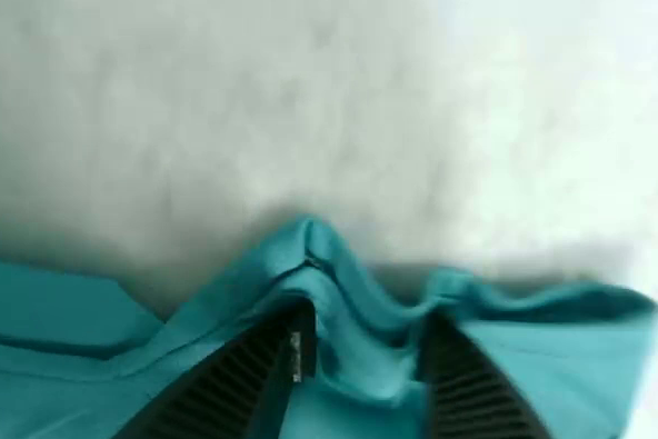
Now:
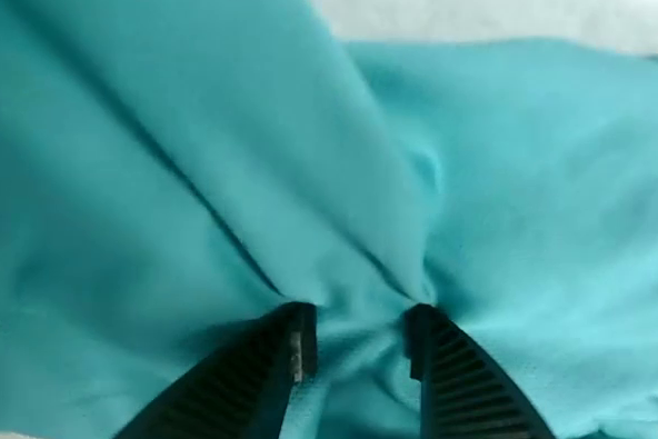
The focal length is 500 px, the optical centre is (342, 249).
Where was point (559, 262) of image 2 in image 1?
out of view
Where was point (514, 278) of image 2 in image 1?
out of view
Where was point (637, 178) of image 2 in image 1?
out of view
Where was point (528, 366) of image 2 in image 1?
out of view
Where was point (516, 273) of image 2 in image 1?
out of view
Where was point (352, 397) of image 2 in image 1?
out of view
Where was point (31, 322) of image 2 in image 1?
out of view
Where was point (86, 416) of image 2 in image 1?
out of view
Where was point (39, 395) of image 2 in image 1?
out of view
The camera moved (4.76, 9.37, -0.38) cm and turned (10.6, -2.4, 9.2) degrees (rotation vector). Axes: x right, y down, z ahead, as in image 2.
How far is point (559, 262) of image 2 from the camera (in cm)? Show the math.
In image 1: out of view, so can't triangulate
Depth by eye ~ 12.1 cm
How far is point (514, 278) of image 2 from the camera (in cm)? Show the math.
In image 1: out of view, so can't triangulate
Depth by eye ~ 12.1 cm
